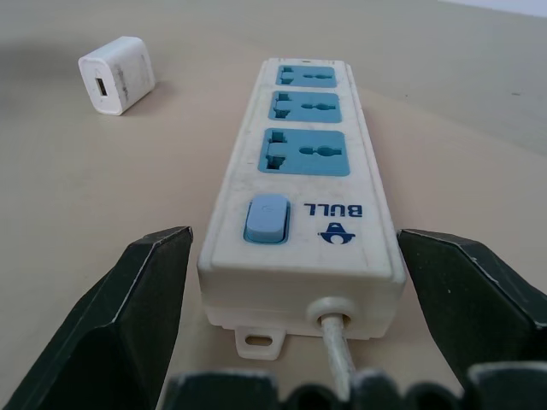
Can you tell whether the strip is broader than 8 cm?
No
